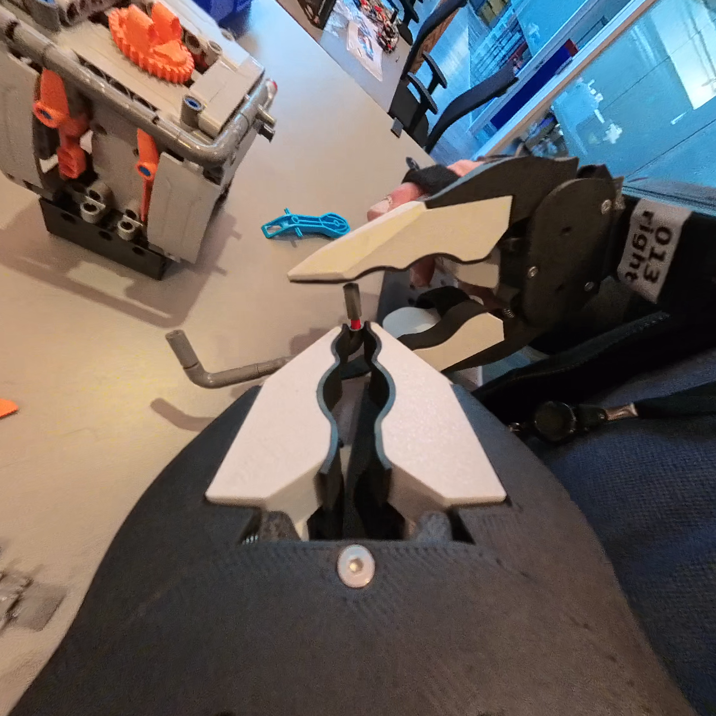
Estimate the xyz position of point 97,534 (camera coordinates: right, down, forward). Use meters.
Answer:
(-0.119, 0.081, 0.138)

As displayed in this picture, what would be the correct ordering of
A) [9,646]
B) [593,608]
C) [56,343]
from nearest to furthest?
1. [593,608]
2. [9,646]
3. [56,343]

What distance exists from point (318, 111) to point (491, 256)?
348mm

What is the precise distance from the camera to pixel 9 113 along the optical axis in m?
0.115

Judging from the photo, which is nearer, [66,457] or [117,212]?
[66,457]

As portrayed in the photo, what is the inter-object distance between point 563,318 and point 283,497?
17.7 cm

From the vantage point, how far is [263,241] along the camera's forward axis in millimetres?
252

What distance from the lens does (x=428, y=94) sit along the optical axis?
1.591 metres

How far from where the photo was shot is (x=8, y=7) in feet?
0.333

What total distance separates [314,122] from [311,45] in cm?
16.6

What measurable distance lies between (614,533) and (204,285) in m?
0.295

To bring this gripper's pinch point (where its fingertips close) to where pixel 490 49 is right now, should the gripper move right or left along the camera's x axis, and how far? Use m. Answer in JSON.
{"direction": "right", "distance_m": 1.942}

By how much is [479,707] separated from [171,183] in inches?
7.18

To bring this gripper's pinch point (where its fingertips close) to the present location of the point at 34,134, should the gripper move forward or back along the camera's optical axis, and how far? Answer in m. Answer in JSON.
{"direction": "back", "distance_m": 0.031}

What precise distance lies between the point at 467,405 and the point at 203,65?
20.2cm

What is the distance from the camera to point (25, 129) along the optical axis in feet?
0.388

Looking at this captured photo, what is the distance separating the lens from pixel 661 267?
127 millimetres

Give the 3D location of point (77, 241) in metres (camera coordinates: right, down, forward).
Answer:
(-0.160, -0.066, 0.171)

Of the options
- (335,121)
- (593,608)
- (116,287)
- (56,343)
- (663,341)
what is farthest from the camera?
(335,121)

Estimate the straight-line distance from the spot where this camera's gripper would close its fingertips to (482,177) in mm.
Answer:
82

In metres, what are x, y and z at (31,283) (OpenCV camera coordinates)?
(-0.168, -0.038, 0.155)

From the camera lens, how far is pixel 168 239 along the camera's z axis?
6.11 inches

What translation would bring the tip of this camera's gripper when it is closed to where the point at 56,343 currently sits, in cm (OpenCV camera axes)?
(-15.4, 0.8, 0.1)

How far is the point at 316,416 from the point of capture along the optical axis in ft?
0.273

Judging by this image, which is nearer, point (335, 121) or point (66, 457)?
point (66, 457)

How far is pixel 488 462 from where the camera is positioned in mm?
71

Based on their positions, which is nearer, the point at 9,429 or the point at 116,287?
the point at 9,429
